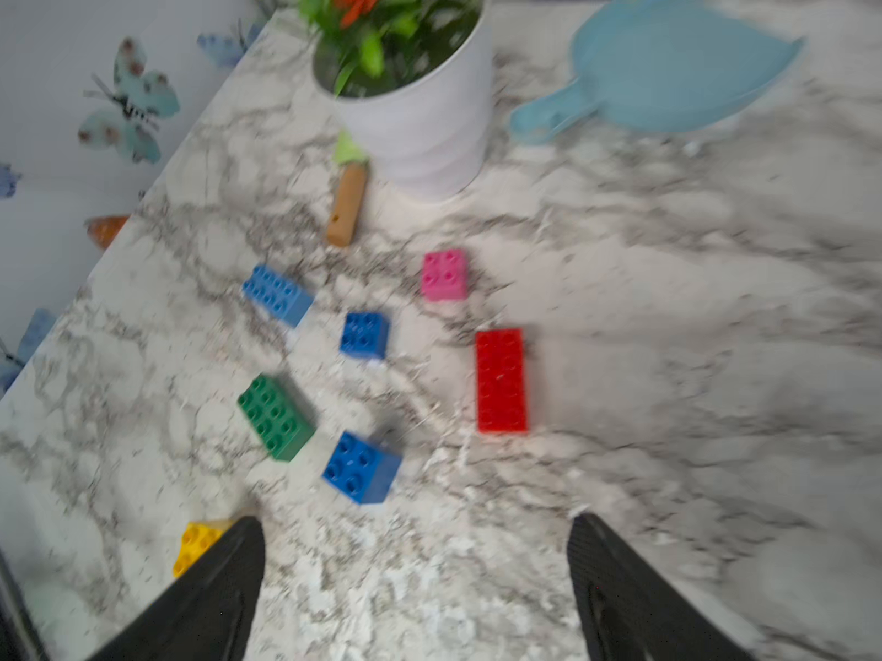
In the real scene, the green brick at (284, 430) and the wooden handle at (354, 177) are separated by 22.2 centimetres, point to point.
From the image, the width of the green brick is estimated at 3.5 centimetres.
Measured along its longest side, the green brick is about 6.6 centimetres.
